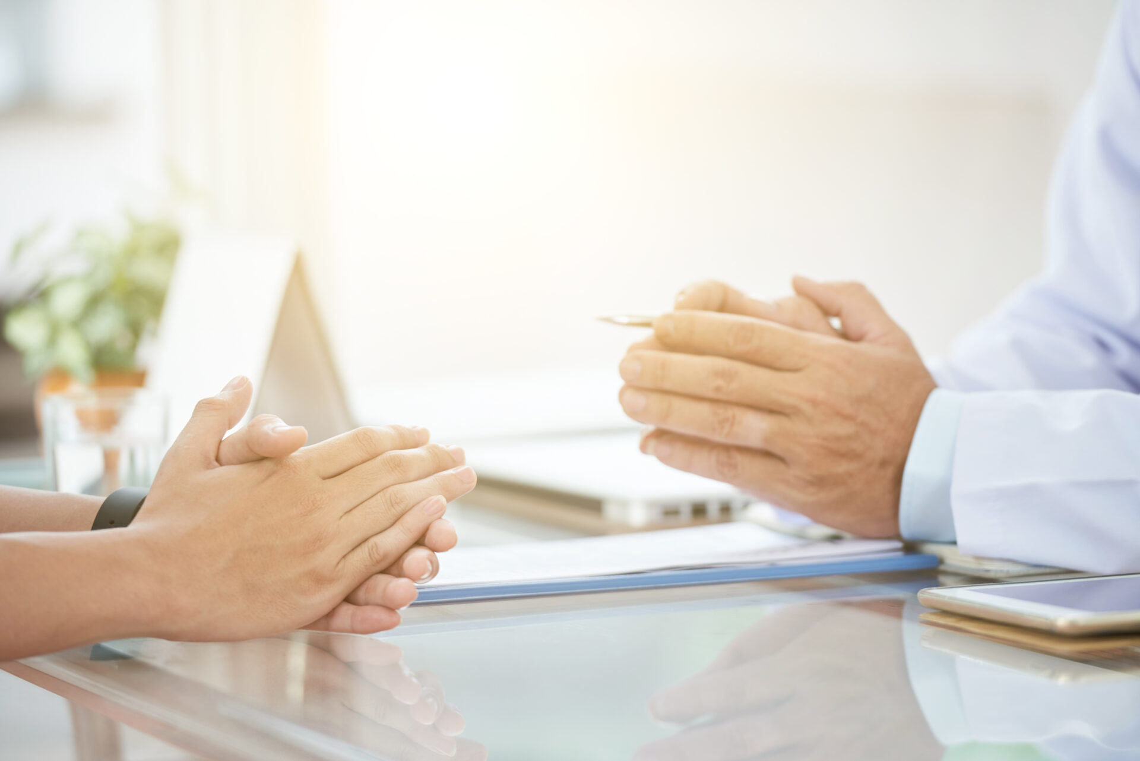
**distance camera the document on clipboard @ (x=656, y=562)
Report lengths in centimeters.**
82.4 cm

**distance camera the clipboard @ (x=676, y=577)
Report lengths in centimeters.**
80.9 cm

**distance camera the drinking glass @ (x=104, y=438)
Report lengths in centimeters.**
99.5 cm

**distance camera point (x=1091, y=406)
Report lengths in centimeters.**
87.3 cm

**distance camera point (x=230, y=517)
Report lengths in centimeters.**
72.3 cm

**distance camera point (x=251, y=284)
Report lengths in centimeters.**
119.1 cm

